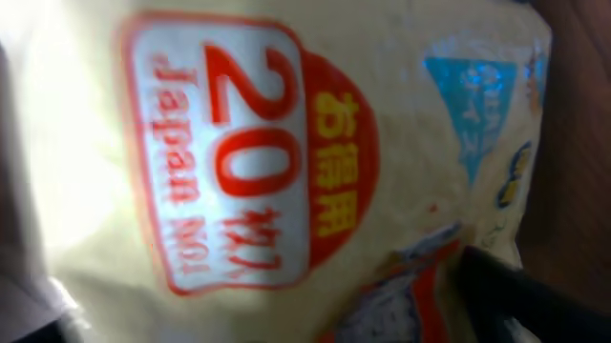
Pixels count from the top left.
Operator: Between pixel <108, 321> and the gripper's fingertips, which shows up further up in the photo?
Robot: The gripper's fingertips
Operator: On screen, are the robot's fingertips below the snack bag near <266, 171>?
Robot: Yep
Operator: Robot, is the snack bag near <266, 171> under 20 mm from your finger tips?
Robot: Nope
